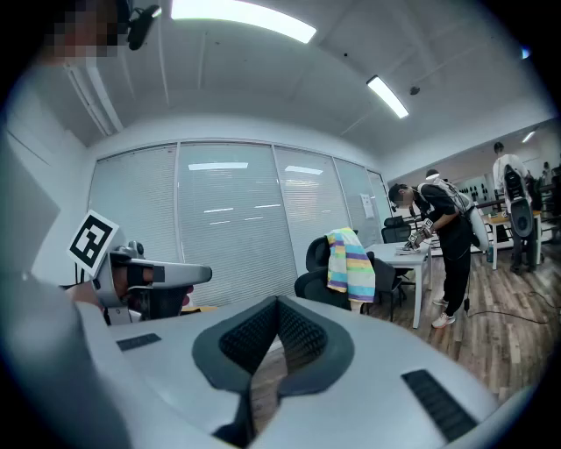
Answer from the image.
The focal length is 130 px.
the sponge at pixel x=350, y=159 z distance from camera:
Not found
the garment at pixel x=350, y=265 → the spot at pixel x=393, y=226 length:
1.98 m
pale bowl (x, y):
Not in frame
